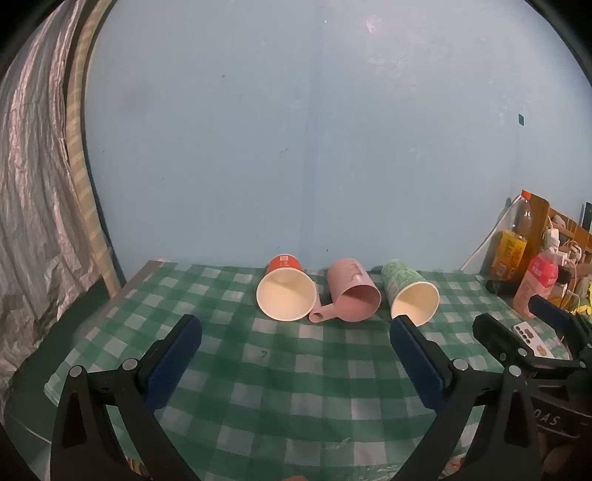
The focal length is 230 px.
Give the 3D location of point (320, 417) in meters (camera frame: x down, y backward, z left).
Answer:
(0.185, -0.198, -0.029)

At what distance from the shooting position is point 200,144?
1.221 ft

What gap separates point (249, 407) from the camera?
0.204 meters

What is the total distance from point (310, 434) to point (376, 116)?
0.489 meters

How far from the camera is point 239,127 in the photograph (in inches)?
14.26

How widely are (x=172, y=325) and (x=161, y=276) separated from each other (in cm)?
15.3

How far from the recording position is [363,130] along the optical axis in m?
0.363

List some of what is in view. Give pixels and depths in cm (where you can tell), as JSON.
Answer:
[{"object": "red paper cup", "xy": [286, 288], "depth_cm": 35.8}, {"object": "green paper cup", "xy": [409, 291]}, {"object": "pink mug", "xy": [353, 292]}, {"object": "green checked tablecloth", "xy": [281, 374], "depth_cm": 25.1}]

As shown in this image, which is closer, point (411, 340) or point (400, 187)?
point (411, 340)

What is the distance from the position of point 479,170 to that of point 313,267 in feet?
1.531

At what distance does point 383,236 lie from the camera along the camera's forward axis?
1.496 ft

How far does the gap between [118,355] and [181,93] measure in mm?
464

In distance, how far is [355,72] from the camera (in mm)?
311

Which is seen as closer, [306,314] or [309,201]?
[306,314]

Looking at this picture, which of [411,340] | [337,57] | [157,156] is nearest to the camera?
[411,340]

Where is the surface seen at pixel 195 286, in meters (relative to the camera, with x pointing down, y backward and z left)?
(0.071, -0.396, 0.186)

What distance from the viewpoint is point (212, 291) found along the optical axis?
390 mm

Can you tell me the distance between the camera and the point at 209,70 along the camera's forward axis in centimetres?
30.7
